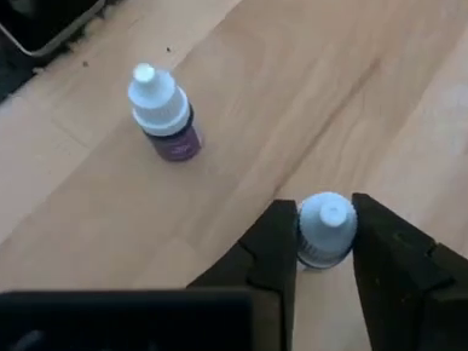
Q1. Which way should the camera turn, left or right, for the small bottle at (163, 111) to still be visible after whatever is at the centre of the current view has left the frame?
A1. left

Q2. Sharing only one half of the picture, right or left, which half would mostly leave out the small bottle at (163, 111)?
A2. right

